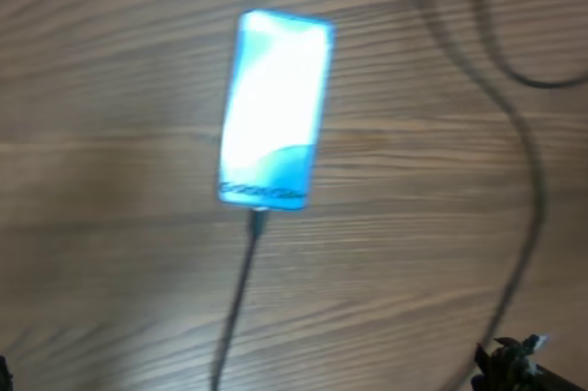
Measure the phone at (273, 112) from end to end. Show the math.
Physical size ≈ 15.9 cm
Edges: (259, 208), (289, 14)
Size in the image = √((289 − 259)² + (208 − 14)²) = 196 px
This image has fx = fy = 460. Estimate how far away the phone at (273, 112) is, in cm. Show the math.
Depth = focal length × physical size ÷ size in the image = 460 × 15.9 ÷ 196 = 37.3 cm
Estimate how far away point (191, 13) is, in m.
0.367
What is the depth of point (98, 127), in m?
0.371
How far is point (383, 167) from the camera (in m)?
0.409
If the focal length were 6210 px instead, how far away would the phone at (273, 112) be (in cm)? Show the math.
Depth = focal length × physical size ÷ size in the image = 6210 × 15.9 ÷ 196 = 503.8 cm
